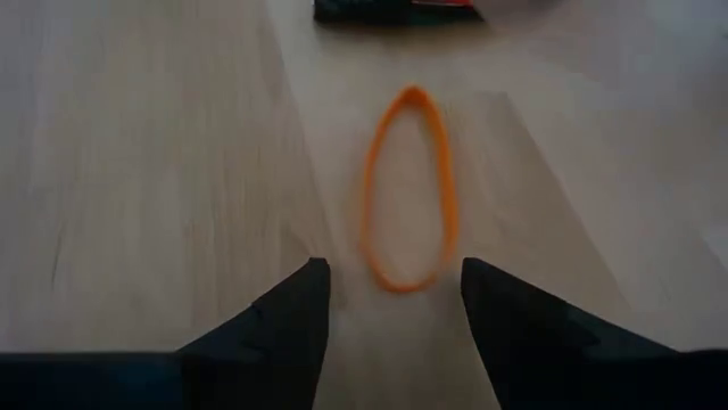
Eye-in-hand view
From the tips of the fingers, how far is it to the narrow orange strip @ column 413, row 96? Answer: approx. 6.7 centimeters
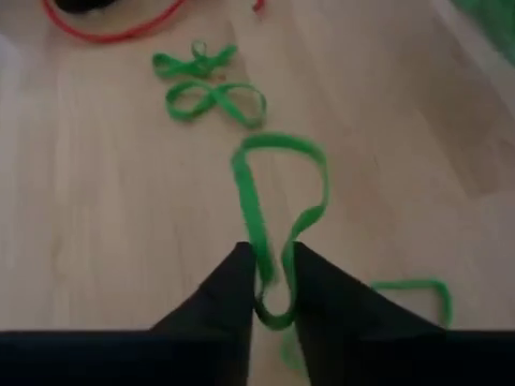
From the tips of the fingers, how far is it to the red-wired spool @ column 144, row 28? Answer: approx. 21.4 centimeters
